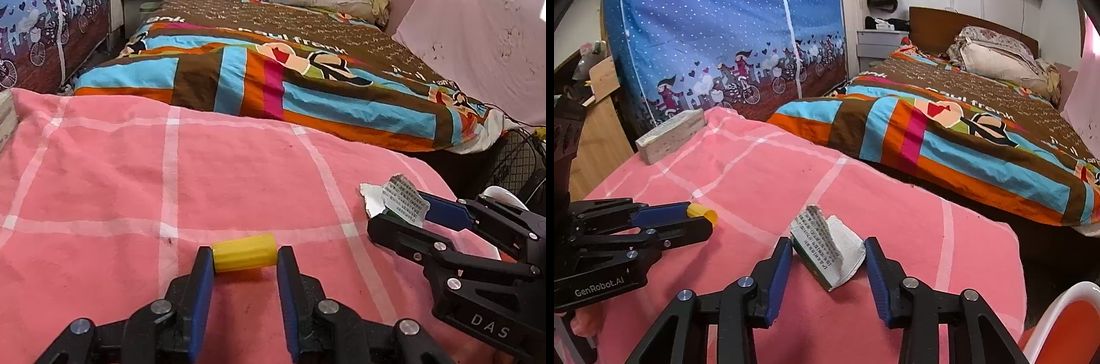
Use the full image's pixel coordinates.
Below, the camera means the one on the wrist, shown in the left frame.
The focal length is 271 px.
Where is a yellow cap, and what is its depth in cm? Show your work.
Pixel: (245, 258)
Edge pixels: (242, 238), (248, 270)
Apparent span = √((248 − 242)² + (270 − 238)²) = 33 px
True span ≈ 1.5 cm
Distance from the camera = focal length × true span / apparent span = 271 × 1.5 / 33 = 12.3 cm
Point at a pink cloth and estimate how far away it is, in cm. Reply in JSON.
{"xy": [94, 182], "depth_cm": 14.8}
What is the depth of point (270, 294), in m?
0.120
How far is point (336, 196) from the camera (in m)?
0.172
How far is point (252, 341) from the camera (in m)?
0.103
